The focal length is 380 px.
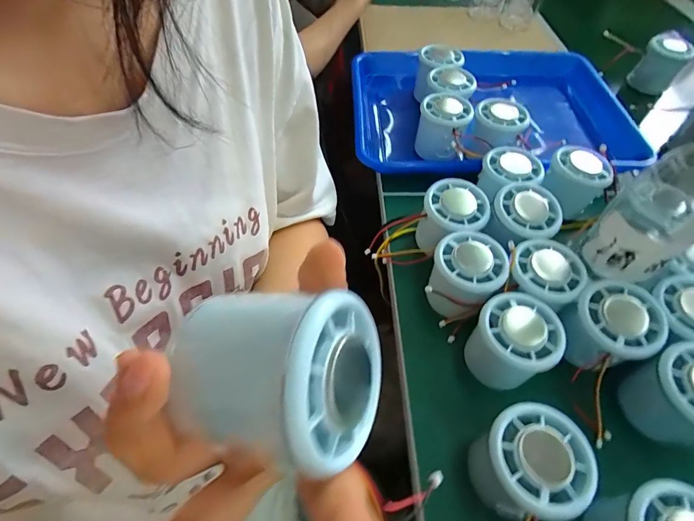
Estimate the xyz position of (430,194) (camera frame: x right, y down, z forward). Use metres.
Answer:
(0.073, -0.058, 0.332)

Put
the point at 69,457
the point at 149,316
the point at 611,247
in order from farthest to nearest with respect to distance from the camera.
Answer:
the point at 611,247 → the point at 149,316 → the point at 69,457

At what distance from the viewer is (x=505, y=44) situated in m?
0.674

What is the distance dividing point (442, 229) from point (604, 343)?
0.139 metres

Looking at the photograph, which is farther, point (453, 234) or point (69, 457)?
point (453, 234)

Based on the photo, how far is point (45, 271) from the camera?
163mm

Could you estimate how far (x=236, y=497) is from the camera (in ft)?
0.452

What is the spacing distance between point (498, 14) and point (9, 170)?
77.5cm

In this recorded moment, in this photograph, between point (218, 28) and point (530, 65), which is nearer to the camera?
point (218, 28)

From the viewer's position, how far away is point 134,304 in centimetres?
20.4

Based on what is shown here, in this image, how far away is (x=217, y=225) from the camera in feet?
0.793

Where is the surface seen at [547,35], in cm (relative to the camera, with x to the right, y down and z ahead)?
(33.0, -37.0, 62.7)

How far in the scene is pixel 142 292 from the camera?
20.8cm

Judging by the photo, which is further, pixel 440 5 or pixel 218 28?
pixel 440 5

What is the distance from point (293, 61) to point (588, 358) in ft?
1.022

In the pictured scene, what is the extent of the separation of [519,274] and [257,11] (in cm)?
25.7

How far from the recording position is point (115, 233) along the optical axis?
188mm

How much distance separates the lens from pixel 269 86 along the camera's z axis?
27.0 centimetres

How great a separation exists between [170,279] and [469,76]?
390mm

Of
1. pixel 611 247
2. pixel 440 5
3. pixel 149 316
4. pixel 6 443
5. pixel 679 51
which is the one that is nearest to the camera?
pixel 6 443

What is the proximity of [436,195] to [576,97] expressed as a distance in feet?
1.058

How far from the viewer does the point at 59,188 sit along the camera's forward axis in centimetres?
16.2

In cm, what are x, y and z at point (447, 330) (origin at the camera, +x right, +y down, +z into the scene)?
(8.4, 5.8, 31.7)
